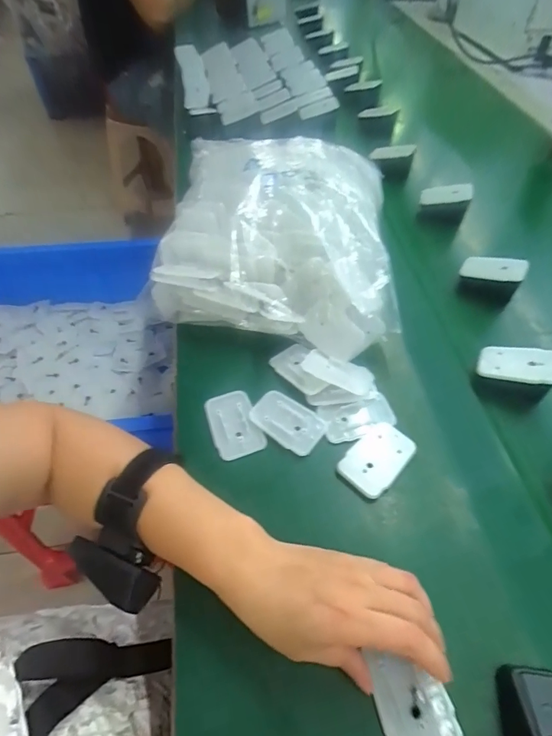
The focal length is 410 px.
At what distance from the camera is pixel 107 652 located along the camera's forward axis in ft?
1.089

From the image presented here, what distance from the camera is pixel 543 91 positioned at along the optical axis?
85.5 centimetres

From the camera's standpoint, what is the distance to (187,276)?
415 mm

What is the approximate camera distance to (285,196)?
1.399 feet

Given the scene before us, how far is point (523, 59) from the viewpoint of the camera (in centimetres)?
80.7

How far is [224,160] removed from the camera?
0.490 metres

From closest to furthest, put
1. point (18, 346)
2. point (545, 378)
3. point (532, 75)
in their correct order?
point (545, 378)
point (18, 346)
point (532, 75)

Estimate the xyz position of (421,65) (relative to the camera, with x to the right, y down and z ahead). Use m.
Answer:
(0.451, -0.941, 1.269)

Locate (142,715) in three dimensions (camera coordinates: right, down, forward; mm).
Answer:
(-103, 268, 316)

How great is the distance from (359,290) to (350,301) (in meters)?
0.014

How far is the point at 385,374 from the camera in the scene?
1.343 feet

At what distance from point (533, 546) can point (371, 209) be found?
1.144ft

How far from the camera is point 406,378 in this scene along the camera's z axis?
41.1 cm

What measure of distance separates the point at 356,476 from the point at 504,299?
0.942 feet

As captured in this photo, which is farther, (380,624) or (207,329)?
(207,329)

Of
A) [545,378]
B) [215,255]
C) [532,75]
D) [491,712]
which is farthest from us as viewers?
[532,75]

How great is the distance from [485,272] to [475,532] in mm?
290

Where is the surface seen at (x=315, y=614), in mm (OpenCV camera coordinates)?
(23, 146, 242)

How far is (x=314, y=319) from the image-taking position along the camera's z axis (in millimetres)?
423

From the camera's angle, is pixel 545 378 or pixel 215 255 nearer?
pixel 545 378

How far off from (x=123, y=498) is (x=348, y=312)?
0.880 feet

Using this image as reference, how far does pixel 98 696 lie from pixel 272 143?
574 mm

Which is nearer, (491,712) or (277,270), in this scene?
(491,712)
